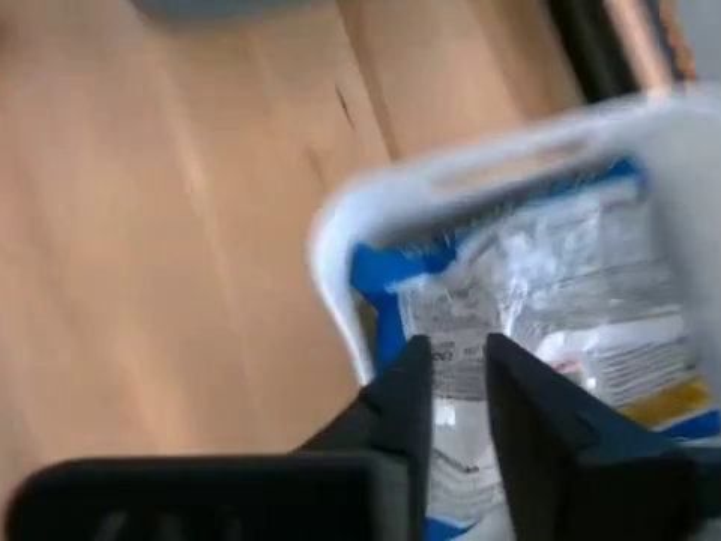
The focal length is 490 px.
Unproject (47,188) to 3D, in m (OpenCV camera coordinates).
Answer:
(-0.135, -0.036, 0.228)

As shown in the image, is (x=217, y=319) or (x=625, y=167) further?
(x=217, y=319)

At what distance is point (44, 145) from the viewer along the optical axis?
9.06 inches

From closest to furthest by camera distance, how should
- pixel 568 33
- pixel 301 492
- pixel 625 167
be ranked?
pixel 301 492 < pixel 625 167 < pixel 568 33

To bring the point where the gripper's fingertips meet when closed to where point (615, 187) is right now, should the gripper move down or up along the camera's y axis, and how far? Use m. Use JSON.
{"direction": "up", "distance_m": 0.050}

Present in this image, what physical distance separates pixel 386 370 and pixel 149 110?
196 mm

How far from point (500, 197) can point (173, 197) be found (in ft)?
0.465

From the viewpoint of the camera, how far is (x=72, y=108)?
0.231 metres

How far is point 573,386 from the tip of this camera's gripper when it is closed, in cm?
3.4

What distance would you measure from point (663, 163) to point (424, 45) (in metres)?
0.120

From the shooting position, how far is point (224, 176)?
22.4 centimetres

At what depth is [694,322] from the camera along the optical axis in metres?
0.175

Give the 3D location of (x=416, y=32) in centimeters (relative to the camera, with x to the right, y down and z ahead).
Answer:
(2.7, -11.2, 22.6)

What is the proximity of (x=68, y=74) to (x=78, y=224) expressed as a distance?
69mm

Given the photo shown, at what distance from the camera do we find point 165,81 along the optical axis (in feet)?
0.756

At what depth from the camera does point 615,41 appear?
20.1cm

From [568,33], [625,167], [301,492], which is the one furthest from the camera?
[568,33]

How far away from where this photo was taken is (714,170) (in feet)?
0.474

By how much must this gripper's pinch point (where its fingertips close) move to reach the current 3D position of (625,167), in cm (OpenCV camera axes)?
(7.7, -5.7, 6.6)

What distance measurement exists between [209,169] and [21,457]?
0.141m

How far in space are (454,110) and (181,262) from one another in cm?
13.9

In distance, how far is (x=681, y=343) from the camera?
0.179 metres

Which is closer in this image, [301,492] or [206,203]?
[301,492]

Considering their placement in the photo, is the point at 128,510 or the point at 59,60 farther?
the point at 59,60

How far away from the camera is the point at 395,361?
3.50 inches

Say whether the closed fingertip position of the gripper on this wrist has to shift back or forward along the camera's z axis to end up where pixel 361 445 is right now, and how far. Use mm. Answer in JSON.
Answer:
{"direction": "back", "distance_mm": 47}

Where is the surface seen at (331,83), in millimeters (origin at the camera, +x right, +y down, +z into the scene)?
(-13, -86, 226)
